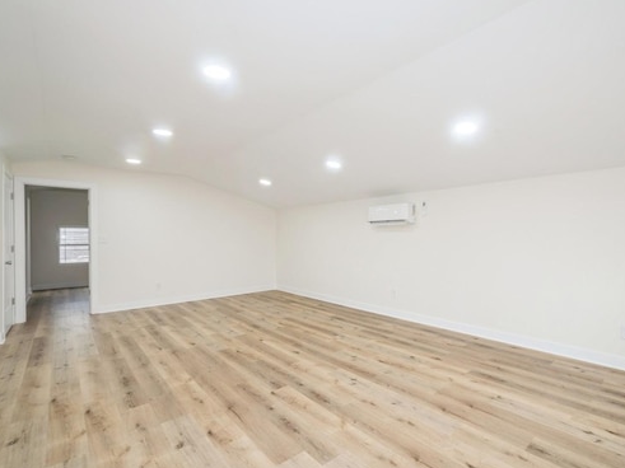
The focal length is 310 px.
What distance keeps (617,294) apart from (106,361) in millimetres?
5010

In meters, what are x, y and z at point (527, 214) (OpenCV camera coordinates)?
(2.42, -0.22, 3.24)

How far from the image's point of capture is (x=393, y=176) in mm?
4056

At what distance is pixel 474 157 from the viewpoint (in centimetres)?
310

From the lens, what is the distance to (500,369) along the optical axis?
2.74 m

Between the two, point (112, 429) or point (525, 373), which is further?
point (525, 373)

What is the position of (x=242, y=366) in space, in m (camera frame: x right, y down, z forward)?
(-0.64, 1.28, 3.11)

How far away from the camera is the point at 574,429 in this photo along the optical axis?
182 centimetres

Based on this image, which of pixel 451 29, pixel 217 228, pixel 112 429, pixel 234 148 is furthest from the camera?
pixel 217 228

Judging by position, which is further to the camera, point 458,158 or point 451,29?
point 458,158

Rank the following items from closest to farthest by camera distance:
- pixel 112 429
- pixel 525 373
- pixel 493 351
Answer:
pixel 112 429
pixel 525 373
pixel 493 351

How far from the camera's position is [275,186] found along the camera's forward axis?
19.0 ft

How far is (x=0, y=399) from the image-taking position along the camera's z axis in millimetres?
2698

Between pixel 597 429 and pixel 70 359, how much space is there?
182 inches

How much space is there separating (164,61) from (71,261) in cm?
845

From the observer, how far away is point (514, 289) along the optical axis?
11.0 ft

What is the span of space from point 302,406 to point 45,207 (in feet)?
29.3

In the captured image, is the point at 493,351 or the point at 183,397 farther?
the point at 493,351

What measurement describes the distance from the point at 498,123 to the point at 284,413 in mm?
2813

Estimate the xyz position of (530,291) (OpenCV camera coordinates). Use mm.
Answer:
(2433, 643, 3216)

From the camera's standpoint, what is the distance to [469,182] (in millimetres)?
3696

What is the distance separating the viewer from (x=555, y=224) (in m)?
3.02

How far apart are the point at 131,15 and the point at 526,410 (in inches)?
133
